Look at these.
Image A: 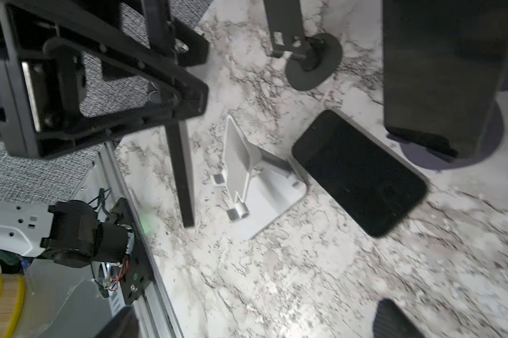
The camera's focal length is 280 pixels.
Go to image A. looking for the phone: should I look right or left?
right

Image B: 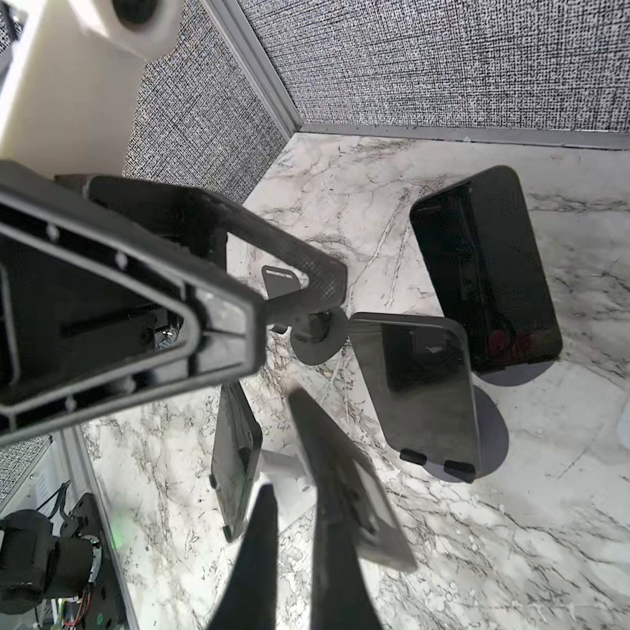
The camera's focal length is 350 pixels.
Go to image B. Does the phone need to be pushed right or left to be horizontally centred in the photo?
left

